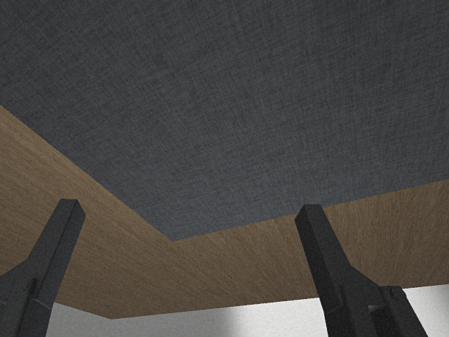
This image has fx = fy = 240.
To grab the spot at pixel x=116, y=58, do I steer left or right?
Left!
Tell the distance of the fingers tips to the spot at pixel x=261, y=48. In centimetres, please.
It measures 18.4cm.
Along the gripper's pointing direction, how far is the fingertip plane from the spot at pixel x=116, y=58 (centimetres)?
About 17.4cm.
